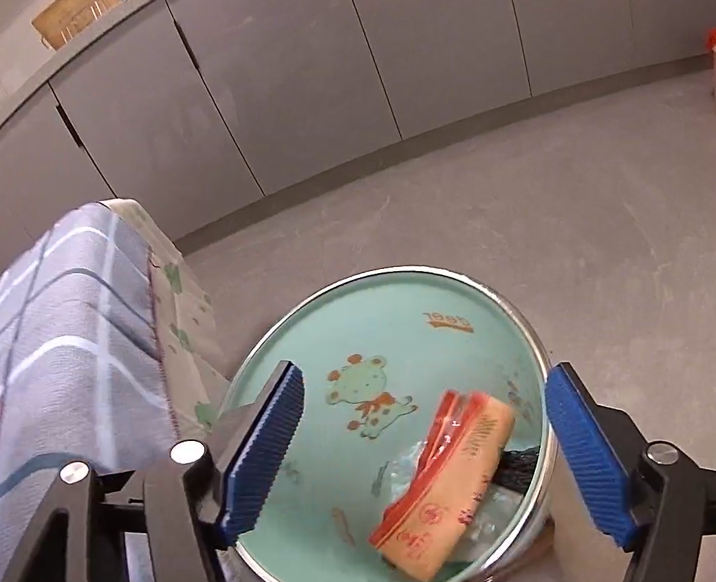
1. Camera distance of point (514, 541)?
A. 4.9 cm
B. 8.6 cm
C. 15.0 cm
C. 15.0 cm
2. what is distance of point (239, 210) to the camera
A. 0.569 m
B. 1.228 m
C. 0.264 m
B. 1.228 m
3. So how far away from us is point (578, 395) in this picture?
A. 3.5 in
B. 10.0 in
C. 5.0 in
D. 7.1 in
A. 3.5 in
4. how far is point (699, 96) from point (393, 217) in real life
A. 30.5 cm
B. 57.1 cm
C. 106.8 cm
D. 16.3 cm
C. 106.8 cm
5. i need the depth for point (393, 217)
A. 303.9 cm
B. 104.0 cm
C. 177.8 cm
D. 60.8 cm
B. 104.0 cm
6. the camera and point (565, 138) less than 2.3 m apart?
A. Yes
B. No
A. Yes
